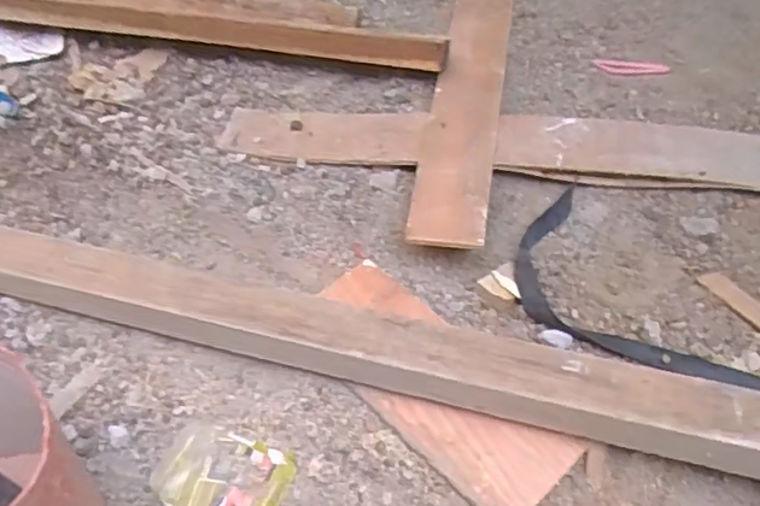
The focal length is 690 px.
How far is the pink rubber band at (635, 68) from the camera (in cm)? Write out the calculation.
Endpoints: (592, 64), (670, 70)
Real size ≈ 10.9 cm
Size in the image = √((670 - 592)² + (70 - 64)²) = 78 px
Depth = focal length · real size / size in the image = 690 · 10.9 / 78 = 96.4 cm
